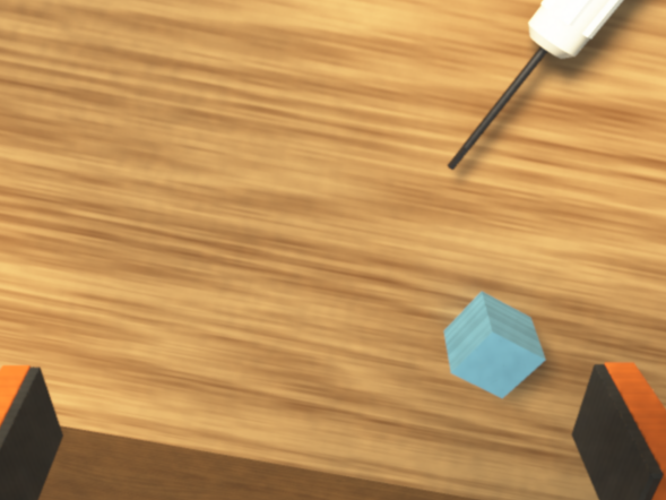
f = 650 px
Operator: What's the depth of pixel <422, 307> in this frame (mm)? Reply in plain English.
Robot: Roughly 301 mm.
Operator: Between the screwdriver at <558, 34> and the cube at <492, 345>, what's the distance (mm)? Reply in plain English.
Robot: The distance is about 126 mm.
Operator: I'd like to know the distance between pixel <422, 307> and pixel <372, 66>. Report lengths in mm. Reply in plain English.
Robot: Looks like 115 mm.
